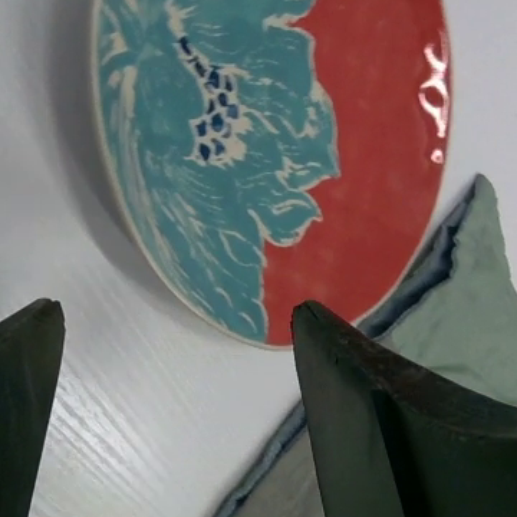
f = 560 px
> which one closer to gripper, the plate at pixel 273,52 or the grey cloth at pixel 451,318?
plate
